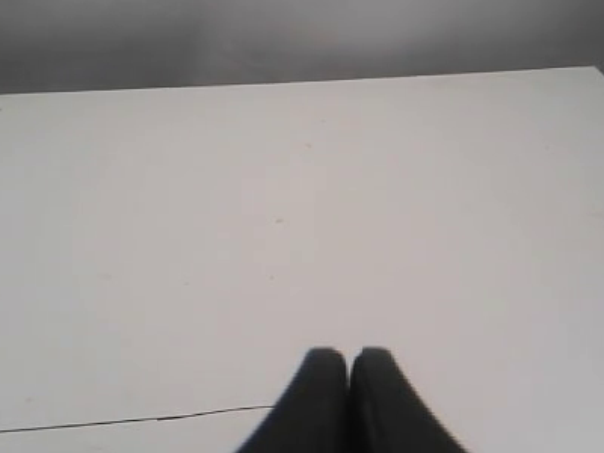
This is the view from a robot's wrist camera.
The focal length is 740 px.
The camera sees the spot at (399, 308) at a depth of 0.405 m.
The distance of the spot at (399, 308) from the spot at (438, 222) is about 0.089 m.
The estimated distance from the spot at (483, 435) to the spot at (348, 400) is 0.254 m.
As the crow flies, the spot at (103, 197) to the spot at (5, 394) is 0.180 m.
The distance between the lens and the spot at (103, 197) is 0.516 m.
